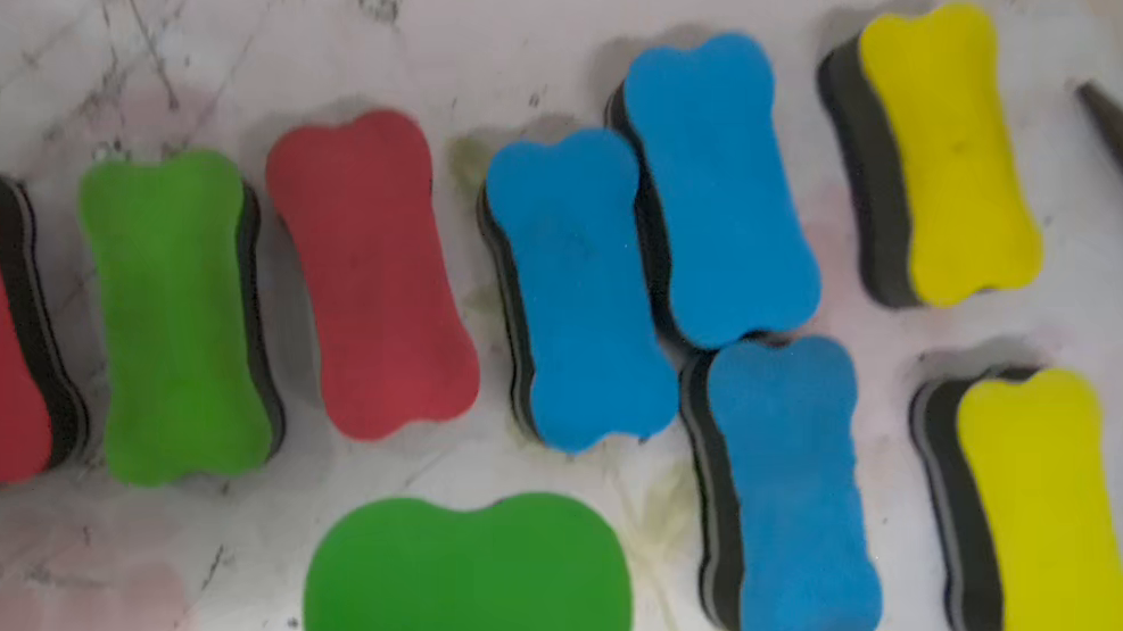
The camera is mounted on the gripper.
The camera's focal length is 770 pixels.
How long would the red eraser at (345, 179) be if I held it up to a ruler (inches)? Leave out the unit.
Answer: 2.6
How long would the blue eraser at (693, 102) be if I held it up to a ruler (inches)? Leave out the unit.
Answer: 2.7
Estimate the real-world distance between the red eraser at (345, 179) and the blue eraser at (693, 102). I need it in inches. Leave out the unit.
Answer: 3.4
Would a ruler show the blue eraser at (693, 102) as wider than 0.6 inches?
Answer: Yes
